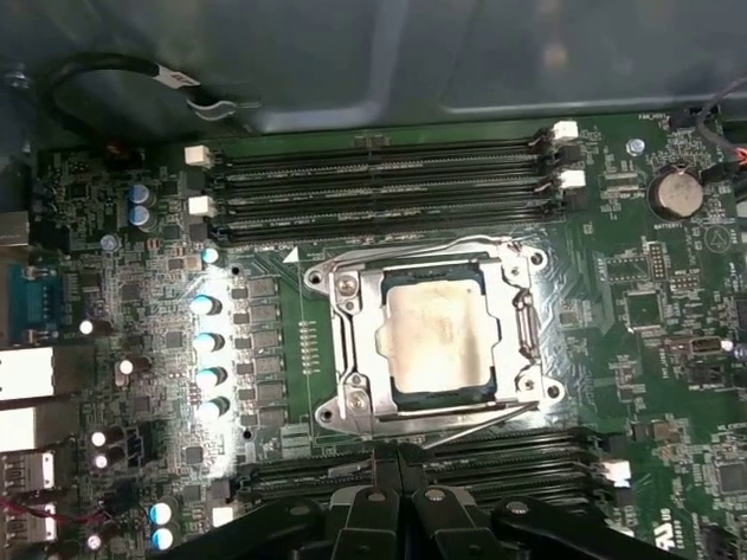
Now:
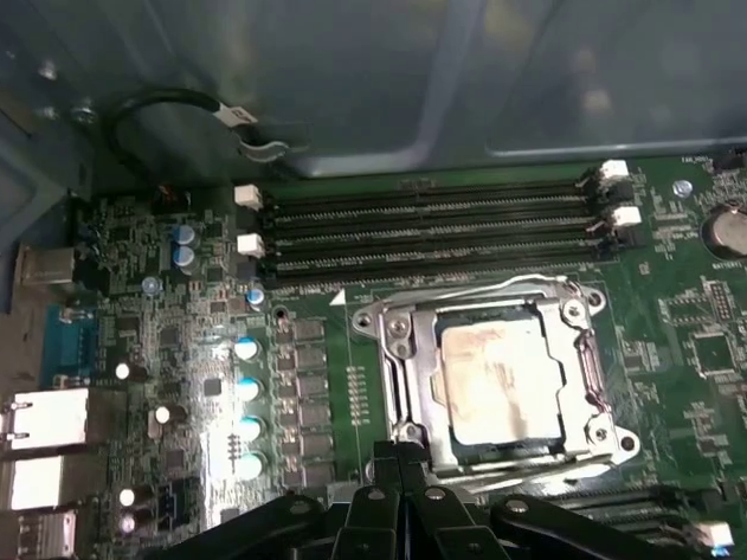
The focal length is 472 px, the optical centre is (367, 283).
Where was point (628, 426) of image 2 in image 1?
[555, 376]
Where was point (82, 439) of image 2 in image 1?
[50, 392]
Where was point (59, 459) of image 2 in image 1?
[32, 410]
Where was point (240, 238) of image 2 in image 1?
[192, 200]
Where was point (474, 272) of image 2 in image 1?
[423, 231]
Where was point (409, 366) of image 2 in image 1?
[356, 321]
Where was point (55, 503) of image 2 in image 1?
[31, 447]
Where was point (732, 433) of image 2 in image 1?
[650, 383]
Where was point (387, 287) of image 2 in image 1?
[339, 245]
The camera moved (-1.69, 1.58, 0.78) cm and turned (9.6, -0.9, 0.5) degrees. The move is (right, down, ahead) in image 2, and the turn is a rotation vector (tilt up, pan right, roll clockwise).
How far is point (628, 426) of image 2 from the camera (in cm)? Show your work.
In image 1: (555, 376)
Lens distortion: small
Without the rotation = (555, 376) rotated by (-9.6, 0.9, -0.5) degrees = (574, 461)
Parallax in x = 574 − 628 = -54 px
Pixels from centre = 574 − 367 = 207 px
Depth = (focal length × move right − pixels from centre × move ahead) / parallax = (472 × (-1.69) − 207 × 0.78) / (-54) = (-797.68 − 161.46) / (-54) = -959.14 / (-54) = 17.8 cm
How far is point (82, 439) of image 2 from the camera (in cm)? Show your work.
In image 1: (50, 392)
Lens distortion: small
Without the rotation = (50, 392) rotated by (-9.6, 0.9, -0.5) degrees = (45, 481)
Parallax in y = 481 − 439 = 42 px
Pixels from centre = 481 − 283 = 198 px
Depth = (focal length × move down − pixels from centre × move ahead) / parallax = (472 × 1.58 − 198 × 0.78) / 42 = (745.76 − 154.44) / 42 = 591.32 / 42 = 14.1 cm
